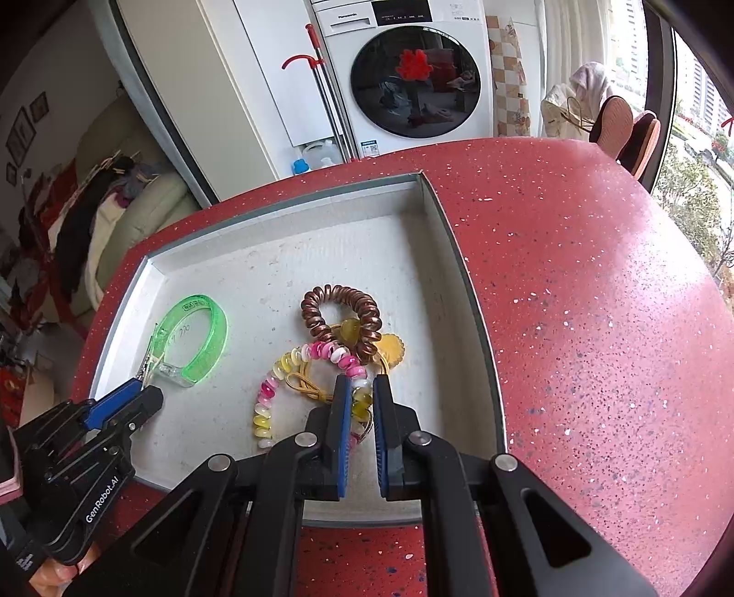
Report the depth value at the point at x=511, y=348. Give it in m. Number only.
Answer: 0.141
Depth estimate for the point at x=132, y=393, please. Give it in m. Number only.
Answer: 0.153
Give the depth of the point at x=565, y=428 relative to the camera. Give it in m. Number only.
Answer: 0.108
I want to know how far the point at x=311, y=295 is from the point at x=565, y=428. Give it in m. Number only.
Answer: 0.163
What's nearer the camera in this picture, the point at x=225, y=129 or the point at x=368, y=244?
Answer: point at x=368, y=244
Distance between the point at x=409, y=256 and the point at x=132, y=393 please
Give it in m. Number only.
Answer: 0.228
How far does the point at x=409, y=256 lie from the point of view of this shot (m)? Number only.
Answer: 0.190
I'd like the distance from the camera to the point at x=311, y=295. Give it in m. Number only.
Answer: 0.167
